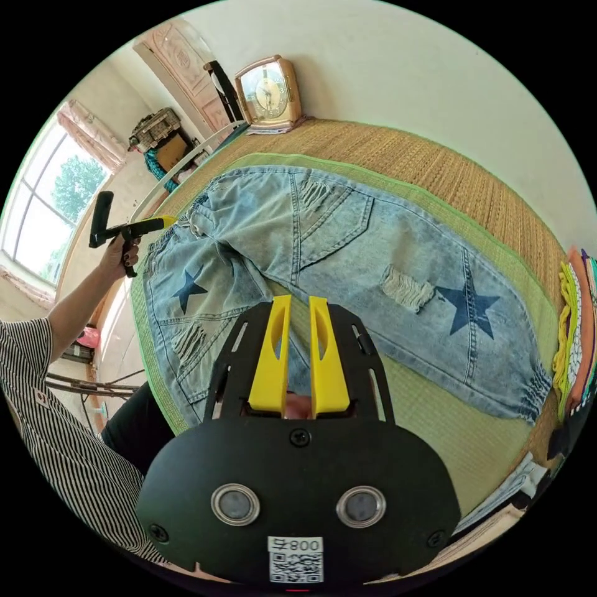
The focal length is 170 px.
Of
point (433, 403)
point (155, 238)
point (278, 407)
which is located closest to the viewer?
point (278, 407)

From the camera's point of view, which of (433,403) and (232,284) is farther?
(232,284)

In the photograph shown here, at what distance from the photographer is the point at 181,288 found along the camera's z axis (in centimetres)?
36.3

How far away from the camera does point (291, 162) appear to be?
16.17 inches

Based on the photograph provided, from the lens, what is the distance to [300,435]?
47mm

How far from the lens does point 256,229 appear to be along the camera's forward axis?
1.042ft

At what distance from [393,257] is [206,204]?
53.2 centimetres

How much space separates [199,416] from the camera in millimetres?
253

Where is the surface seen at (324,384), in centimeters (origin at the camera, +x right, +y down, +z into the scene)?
(1.1, 3.3, 6.7)

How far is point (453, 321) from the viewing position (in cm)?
19.2

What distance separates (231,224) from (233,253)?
10.5cm

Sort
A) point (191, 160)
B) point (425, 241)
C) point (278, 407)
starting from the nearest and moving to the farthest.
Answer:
point (278, 407) < point (425, 241) < point (191, 160)

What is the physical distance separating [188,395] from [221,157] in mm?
960

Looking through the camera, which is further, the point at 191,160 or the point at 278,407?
the point at 191,160

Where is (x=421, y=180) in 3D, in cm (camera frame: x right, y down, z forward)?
(28.3, -28.1, 27.6)

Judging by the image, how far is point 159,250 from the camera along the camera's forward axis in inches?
18.00

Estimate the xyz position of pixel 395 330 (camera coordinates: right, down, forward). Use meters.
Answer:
(0.136, 0.036, 0.217)

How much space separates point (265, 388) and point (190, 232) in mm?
519

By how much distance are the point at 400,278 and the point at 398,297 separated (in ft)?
0.099

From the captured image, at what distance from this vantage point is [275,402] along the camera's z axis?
0.197 ft

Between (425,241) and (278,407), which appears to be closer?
(278,407)

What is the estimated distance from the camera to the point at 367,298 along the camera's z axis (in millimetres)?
242

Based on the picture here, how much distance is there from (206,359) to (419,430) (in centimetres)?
36.2
